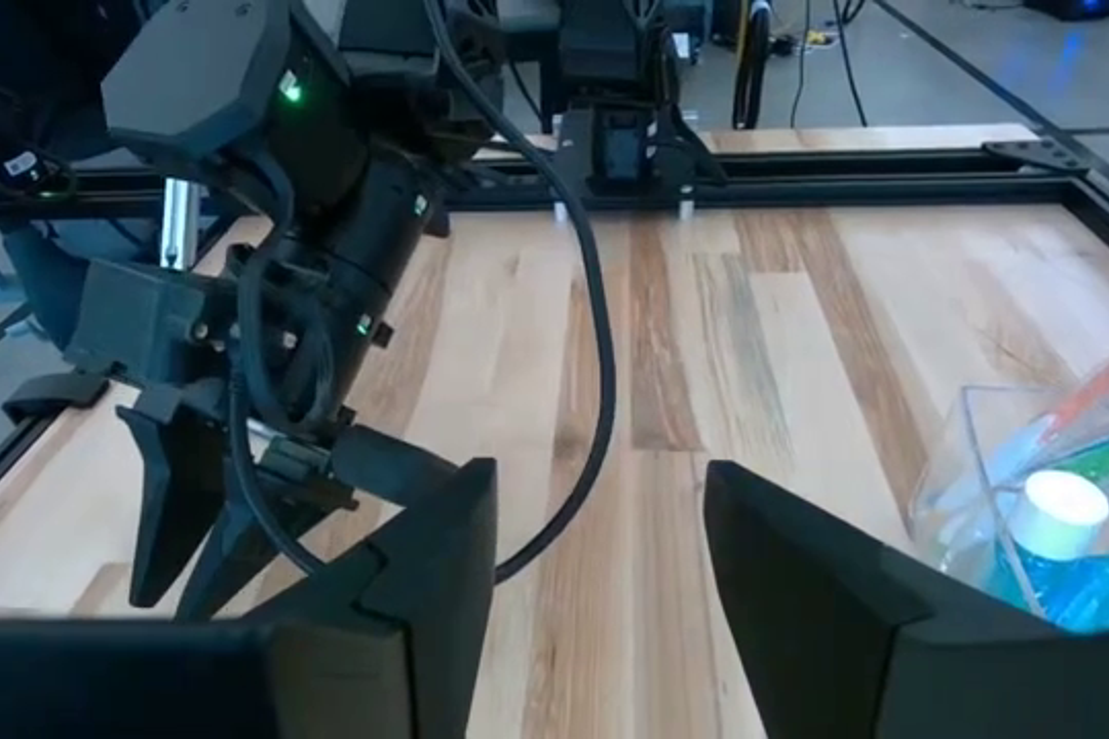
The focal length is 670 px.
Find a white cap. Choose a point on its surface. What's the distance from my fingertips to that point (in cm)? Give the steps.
Where the fingertips would meet: pixel (603, 485), depth ≈ 10.9 cm
White cap: pixel (1060, 512), depth ≈ 21.1 cm
Ahead = object depth - fingertip depth = 21.1 - 10.9 = 10.2 cm
Right of the fingertips ≈ 15.7 cm
Down from the fingertips ≈ 2.7 cm
Straight-line distance = √(ahead² + right² + down²) = √(10.2² + 15.7² + 2.7²) = 18.9 cm
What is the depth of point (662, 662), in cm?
27.9
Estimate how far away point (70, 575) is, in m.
0.330
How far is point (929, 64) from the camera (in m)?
3.366
